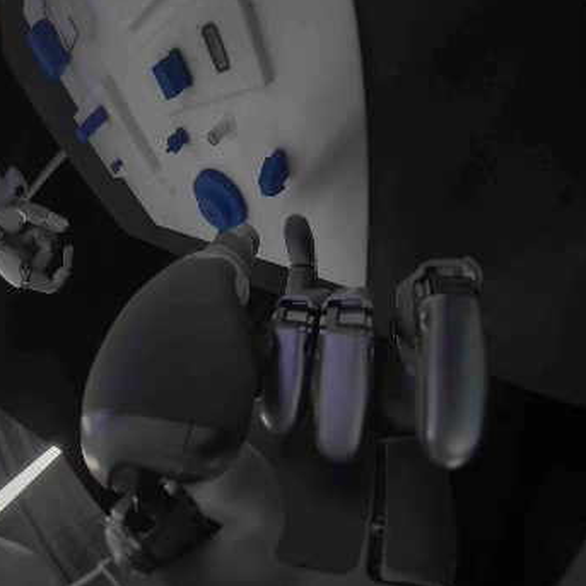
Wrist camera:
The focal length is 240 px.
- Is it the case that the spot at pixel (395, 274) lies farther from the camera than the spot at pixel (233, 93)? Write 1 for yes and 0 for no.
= 1
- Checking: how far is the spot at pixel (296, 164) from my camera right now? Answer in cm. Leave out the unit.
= 15.3
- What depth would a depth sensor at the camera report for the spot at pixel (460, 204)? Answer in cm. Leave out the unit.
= 12.0
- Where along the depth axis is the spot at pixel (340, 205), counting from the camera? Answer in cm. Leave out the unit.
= 16.1
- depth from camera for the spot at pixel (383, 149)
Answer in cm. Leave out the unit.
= 12.3
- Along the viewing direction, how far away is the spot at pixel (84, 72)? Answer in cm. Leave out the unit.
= 14.4
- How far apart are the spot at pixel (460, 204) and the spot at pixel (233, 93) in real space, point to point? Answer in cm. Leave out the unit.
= 15.0
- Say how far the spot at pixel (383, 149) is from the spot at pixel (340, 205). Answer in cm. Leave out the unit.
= 4.7
